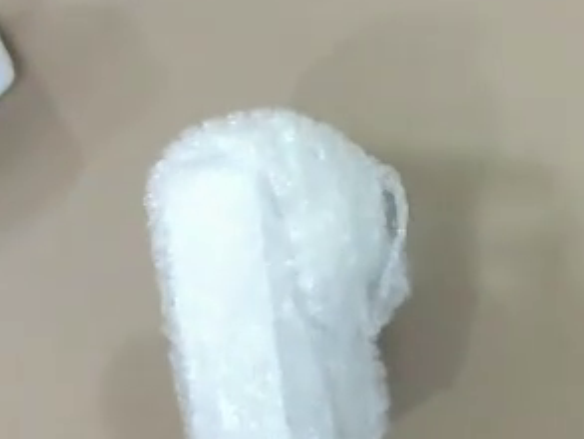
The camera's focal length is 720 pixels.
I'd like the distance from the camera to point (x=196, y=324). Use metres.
Maybe 0.267 m.
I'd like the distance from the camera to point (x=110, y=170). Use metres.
Maybe 0.364 m.
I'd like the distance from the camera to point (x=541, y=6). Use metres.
Maybe 0.304 m.
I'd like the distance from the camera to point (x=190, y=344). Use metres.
Maybe 0.270 m.
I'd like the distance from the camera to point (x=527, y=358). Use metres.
Maybe 0.310 m.
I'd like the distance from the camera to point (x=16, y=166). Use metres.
Maybe 0.381 m.
